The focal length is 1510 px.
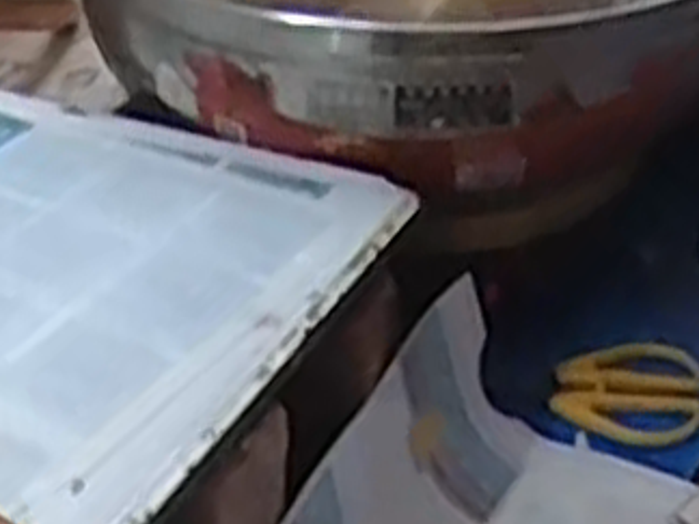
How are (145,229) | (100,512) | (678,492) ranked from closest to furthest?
(100,512) → (145,229) → (678,492)

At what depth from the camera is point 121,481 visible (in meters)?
0.453

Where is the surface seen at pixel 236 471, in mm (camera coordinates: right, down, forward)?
(-36, 67, 490)

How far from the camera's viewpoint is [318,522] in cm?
54.8

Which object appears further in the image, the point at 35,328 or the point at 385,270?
the point at 385,270

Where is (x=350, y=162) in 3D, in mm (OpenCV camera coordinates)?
(0, -39, 592)

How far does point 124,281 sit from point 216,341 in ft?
0.162

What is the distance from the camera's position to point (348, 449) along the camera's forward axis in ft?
1.818

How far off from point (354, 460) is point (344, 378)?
0.124 feet

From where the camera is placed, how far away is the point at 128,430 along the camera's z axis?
0.471m

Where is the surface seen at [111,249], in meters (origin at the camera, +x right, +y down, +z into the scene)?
(-0.087, -0.005, 0.551)

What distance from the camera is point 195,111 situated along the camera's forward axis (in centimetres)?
61.2

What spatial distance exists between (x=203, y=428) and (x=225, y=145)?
0.548 feet

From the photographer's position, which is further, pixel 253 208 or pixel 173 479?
pixel 253 208

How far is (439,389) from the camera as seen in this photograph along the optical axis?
0.615m

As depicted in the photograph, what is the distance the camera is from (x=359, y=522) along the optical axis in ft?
1.875

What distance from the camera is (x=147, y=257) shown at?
54.5cm

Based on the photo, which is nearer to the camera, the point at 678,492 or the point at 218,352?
the point at 218,352

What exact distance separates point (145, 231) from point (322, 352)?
8.5 cm

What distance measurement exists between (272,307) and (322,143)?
0.099 meters

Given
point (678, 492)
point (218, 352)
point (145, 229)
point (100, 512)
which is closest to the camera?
point (100, 512)

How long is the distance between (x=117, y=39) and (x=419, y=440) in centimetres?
21.0

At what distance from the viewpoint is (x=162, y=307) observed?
51.9cm
